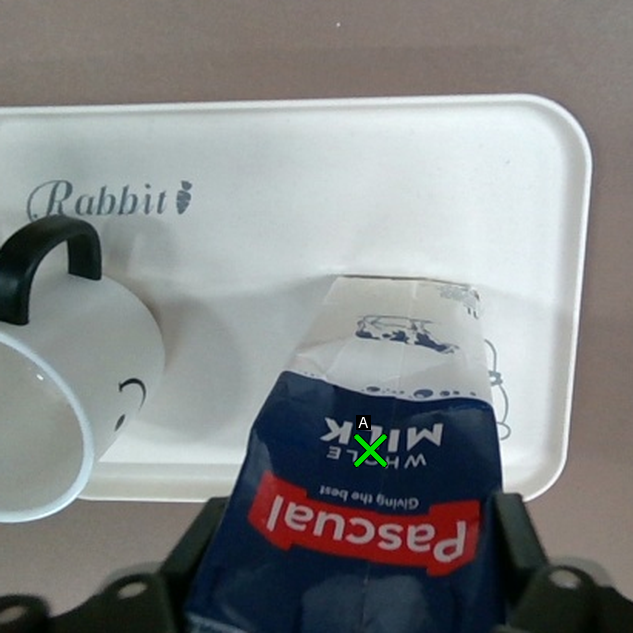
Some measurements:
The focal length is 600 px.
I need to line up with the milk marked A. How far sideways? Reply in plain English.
0.1 in right or so.
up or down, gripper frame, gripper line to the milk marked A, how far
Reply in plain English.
Offset is 1.0 in up.
